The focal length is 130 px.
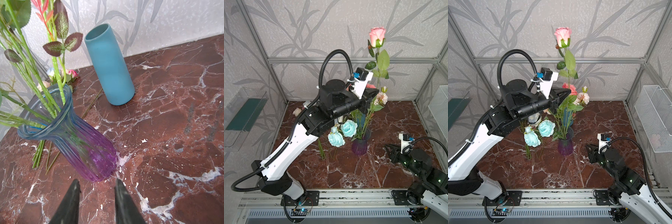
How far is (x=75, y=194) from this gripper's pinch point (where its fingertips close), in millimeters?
21

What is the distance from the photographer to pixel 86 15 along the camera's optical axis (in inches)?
21.73

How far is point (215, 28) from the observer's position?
0.50 m

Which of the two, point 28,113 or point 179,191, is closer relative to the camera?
point 28,113

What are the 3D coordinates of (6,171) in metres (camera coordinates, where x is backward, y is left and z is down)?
(-0.441, 0.418, 0.220)

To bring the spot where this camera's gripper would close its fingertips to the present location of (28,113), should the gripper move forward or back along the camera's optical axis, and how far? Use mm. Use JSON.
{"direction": "forward", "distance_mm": 110}

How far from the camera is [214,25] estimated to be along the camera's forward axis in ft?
1.64

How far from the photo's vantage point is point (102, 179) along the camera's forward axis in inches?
11.84

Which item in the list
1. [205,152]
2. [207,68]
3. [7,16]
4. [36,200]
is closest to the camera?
[7,16]

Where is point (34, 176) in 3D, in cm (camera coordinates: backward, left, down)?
(-38.3, 25.7, 20.1)

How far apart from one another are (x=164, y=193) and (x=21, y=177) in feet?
1.46

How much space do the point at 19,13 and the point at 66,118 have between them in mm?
150

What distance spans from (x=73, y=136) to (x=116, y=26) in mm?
540

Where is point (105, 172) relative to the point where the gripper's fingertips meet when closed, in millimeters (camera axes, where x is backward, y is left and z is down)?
(-198, 2, 80)

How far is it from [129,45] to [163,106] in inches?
14.40

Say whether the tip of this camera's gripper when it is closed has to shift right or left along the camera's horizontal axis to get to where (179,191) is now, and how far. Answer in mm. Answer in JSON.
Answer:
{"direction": "right", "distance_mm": 141}

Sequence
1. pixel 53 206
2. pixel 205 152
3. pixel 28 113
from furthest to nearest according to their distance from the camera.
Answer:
1. pixel 53 206
2. pixel 205 152
3. pixel 28 113

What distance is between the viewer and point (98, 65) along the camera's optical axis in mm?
340

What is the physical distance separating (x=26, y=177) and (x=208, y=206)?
48.4 centimetres

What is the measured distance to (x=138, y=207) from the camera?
26.1 cm

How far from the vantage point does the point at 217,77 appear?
0.38 metres

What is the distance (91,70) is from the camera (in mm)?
663

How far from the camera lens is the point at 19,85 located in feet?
2.38

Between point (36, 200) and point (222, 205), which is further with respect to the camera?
point (36, 200)

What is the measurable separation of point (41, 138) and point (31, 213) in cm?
30.2

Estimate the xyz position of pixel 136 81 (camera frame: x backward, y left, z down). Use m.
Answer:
(-0.487, -0.088, -0.106)

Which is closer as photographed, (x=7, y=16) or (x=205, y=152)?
(x=7, y=16)
